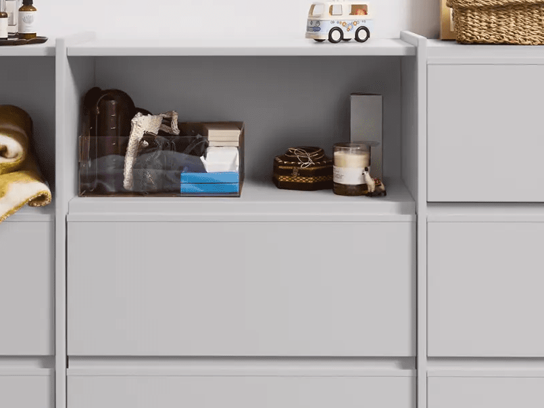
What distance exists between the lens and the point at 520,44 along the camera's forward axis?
1.90m

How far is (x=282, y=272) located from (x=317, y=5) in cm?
54

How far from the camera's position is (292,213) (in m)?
1.89

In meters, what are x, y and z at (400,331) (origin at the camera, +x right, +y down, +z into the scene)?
(0.24, 0.24, 1.91)

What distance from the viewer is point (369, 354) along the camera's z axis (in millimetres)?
1911

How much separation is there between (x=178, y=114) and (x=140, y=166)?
270 millimetres

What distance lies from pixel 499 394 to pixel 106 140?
2.95 feet

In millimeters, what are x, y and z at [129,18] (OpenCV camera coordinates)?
(-325, -423, 2211)

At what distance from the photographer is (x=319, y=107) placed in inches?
88.4

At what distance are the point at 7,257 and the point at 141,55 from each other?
0.46m

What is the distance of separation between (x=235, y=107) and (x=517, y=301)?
754mm

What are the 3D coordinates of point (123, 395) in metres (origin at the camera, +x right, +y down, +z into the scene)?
(-0.28, 0.36, 1.91)

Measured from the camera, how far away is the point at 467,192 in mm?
1883

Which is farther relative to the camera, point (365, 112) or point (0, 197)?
point (365, 112)

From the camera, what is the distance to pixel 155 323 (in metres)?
1.89

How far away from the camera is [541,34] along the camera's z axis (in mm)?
1897

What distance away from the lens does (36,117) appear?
222 cm

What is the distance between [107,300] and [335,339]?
1.43ft

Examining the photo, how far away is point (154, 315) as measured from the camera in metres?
1.89
